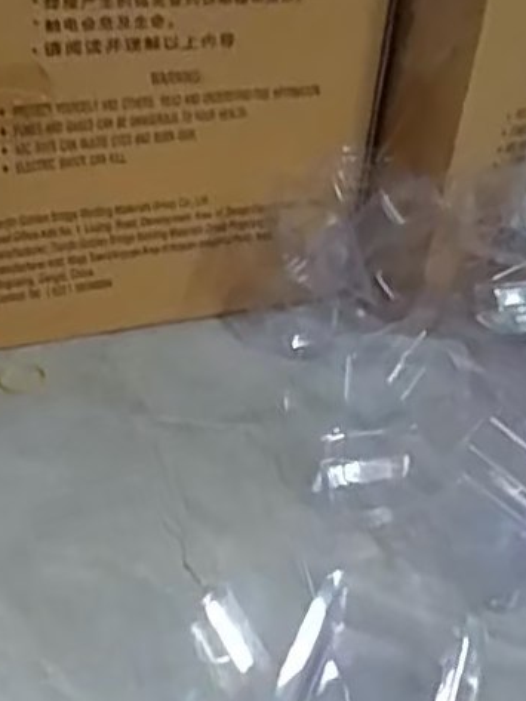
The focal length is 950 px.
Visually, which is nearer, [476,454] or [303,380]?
[476,454]

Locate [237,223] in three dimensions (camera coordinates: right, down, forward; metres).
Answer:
(-0.017, -0.084, 0.631)

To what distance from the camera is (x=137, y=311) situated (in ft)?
2.08

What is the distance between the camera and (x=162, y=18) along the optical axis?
21.00 inches

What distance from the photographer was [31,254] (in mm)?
579

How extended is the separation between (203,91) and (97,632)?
0.32 m

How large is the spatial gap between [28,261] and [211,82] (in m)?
0.15

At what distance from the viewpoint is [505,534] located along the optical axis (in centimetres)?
49.9

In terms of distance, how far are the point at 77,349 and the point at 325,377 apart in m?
0.16

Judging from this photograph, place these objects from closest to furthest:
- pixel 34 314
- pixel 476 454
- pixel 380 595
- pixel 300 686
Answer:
pixel 300 686, pixel 380 595, pixel 476 454, pixel 34 314

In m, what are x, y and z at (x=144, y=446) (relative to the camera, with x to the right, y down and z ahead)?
(-0.068, 0.055, 0.535)

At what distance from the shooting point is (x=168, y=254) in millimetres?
621

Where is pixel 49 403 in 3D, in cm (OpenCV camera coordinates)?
(-12.8, 3.2, 56.4)

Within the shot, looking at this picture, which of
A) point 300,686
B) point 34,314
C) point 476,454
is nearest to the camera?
point 300,686

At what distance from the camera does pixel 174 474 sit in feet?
1.72

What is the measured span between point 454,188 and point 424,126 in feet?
0.14

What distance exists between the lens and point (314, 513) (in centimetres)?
51.1

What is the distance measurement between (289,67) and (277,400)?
0.672ft

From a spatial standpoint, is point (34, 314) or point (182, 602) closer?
point (182, 602)

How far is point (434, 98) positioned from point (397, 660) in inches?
13.22

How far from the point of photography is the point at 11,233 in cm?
56.4

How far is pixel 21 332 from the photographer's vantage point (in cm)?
60.4
